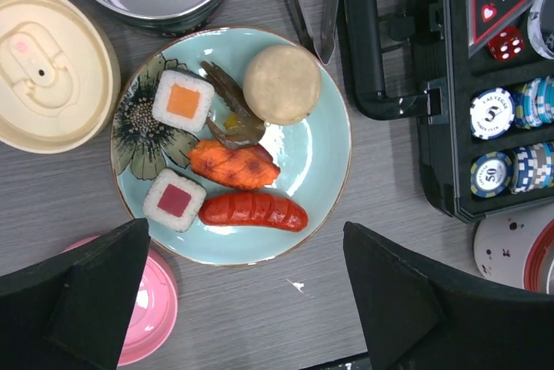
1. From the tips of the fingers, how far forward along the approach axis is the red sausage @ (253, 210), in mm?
79 mm.
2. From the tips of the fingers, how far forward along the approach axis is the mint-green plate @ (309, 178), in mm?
113 mm.
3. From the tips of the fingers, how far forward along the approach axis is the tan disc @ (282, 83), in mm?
131 mm.
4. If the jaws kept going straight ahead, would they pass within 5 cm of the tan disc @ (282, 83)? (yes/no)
Yes.
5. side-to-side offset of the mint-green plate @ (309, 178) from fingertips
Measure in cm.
Right 5.5 cm.
